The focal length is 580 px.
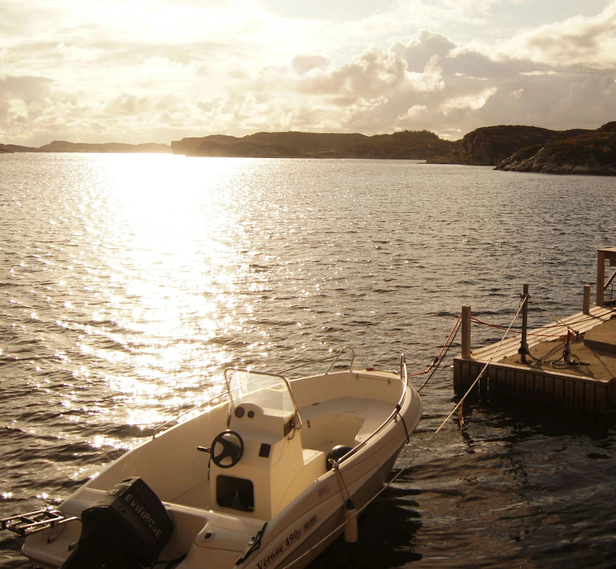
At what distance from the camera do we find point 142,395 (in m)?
15.9

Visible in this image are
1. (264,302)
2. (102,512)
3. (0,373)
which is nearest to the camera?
(102,512)

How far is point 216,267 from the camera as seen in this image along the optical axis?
3325cm

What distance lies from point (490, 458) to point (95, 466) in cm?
833

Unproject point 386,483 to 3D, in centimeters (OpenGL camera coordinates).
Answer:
(153, -389, -1139)

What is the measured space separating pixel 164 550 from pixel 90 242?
3655 centimetres

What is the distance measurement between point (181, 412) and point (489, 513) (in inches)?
305

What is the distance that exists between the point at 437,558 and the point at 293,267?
77.5ft

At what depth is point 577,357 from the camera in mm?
14781

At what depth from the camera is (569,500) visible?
10.8 metres

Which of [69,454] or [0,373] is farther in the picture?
[0,373]

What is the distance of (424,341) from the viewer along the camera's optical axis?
19.6 meters

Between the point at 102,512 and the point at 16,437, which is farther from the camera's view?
the point at 16,437

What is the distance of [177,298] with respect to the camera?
2611 cm

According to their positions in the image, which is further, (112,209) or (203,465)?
(112,209)

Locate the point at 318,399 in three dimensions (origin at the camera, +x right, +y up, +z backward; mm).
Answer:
(219, -2518, -12773)

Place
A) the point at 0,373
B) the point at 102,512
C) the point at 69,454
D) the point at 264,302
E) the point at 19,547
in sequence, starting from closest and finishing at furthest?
the point at 102,512
the point at 19,547
the point at 69,454
the point at 0,373
the point at 264,302

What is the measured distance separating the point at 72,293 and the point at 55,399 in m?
11.8

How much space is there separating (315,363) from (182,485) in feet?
28.3

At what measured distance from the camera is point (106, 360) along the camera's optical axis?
60.3 ft

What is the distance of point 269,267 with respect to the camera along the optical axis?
3250 cm

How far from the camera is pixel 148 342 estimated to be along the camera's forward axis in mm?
20078

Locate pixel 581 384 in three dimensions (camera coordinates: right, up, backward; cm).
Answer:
(632, -232, -1352)
